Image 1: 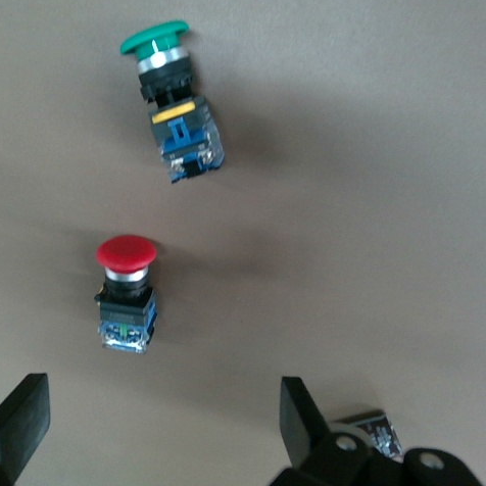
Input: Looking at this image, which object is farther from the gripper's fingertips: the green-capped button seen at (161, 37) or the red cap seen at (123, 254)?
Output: The green-capped button.
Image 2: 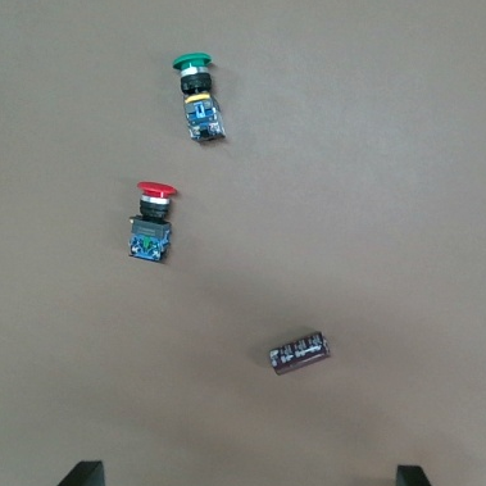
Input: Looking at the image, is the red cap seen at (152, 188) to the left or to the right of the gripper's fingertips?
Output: Left.
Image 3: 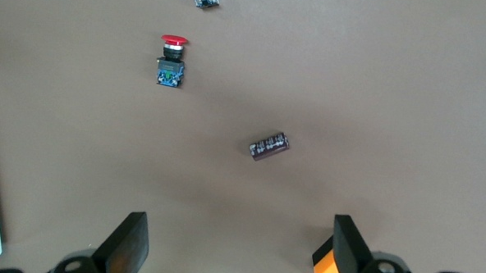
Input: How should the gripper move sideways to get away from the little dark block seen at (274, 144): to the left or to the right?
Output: Left.
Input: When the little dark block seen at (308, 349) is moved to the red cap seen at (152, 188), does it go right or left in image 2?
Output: Left.
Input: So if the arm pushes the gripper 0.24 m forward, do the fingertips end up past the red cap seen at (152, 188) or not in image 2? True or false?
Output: False.
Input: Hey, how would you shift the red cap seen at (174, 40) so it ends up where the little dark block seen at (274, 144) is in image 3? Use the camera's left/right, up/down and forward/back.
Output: Right by 0.153 m; down by 0.163 m; forward by 0.038 m.
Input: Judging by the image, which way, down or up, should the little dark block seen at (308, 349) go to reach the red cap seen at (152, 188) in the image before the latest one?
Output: Up.
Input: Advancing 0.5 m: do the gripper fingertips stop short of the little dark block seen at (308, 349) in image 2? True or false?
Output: False.
